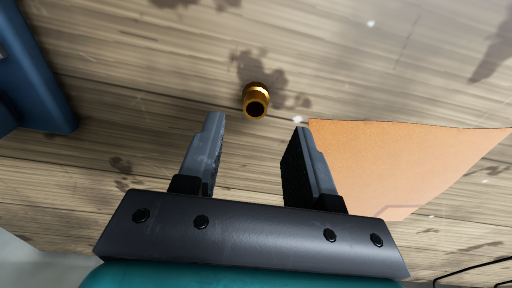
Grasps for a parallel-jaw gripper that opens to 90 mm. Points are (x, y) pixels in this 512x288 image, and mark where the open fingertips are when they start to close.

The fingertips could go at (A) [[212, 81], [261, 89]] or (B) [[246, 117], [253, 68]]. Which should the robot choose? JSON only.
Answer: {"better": "B", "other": "finger_hits_object"}

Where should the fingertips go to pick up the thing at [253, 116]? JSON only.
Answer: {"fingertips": [[231, 94], [282, 96]]}

